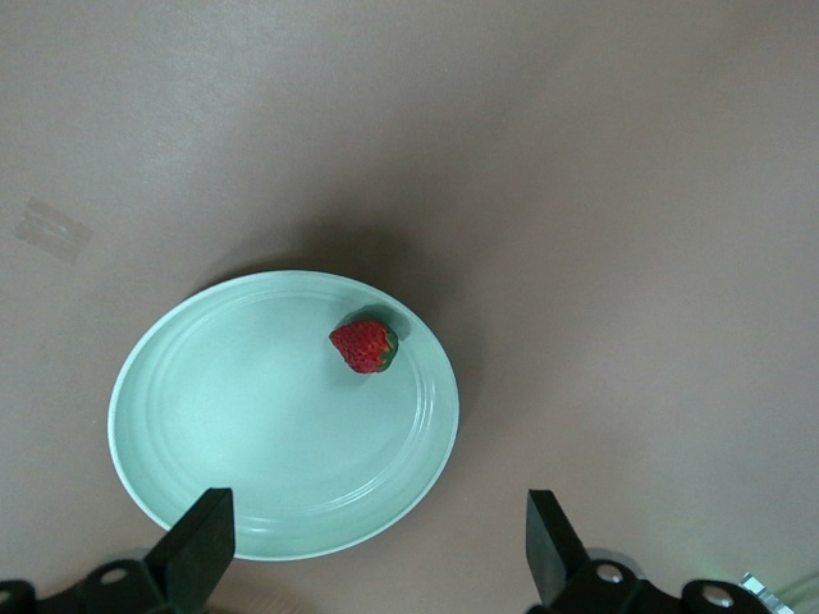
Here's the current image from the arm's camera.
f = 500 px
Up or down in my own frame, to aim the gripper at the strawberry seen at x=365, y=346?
It's up.
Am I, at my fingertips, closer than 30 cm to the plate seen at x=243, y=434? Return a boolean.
true
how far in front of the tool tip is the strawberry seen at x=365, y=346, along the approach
Approximately 0.11 m.
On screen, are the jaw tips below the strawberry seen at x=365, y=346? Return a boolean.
True.
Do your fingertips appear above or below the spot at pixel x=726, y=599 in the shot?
In the shot, the fingertips are above the spot at pixel x=726, y=599.
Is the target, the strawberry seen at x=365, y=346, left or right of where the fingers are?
That's left.
